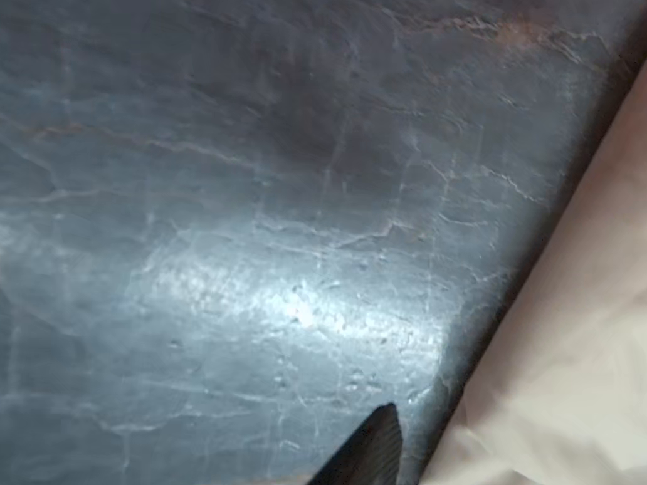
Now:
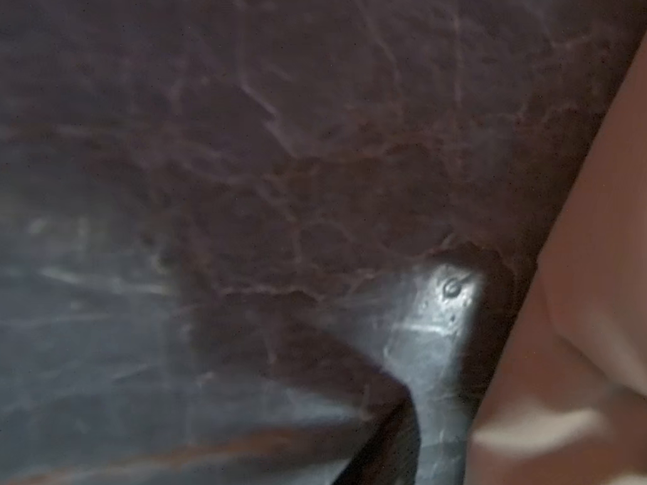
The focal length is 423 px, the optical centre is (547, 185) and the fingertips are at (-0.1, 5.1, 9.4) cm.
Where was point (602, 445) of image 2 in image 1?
out of view
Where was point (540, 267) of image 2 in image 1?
[466, 388]
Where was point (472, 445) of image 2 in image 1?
out of view
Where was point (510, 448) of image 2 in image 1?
out of view
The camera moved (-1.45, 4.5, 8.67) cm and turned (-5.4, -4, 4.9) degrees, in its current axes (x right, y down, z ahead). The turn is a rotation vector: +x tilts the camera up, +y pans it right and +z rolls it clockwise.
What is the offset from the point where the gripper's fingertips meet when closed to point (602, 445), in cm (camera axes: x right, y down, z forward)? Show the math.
In image 1: out of view, so can't triangulate
Depth by eye: about 9.3 cm
Right of the camera: about 1.2 cm
Down from the camera: about 5.3 cm
From the fingertips = (right, down, depth) - fingertips = (1.2, 5.3, 9.3) - (-0.1, 5.1, 9.4) = (1.3, 0.2, -0.1) cm
Would closing now pinch that exact spot? yes
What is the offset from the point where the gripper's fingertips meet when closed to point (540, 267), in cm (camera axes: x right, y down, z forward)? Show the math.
In image 1: (466, 388)
Lens distortion: small, but non-square pixels can throw off triangulation
Depth by eye: about 9.2 cm
Right of the camera = (x - centre x) * depth / focal length = (540 - 547) * 9.2 / 423 = -0.2 cm
Down from the camera = (y - centre y) * depth / focal length = (267 - 185) * 9.2 / 423 = 1.8 cm
From the fingertips = (right, down, depth) - fingertips = (-0.2, 1.8, 9.2) - (-0.1, 5.1, 9.4) = (-0.1, -3.3, -0.2) cm
Would closing now pinch that exact spot? no
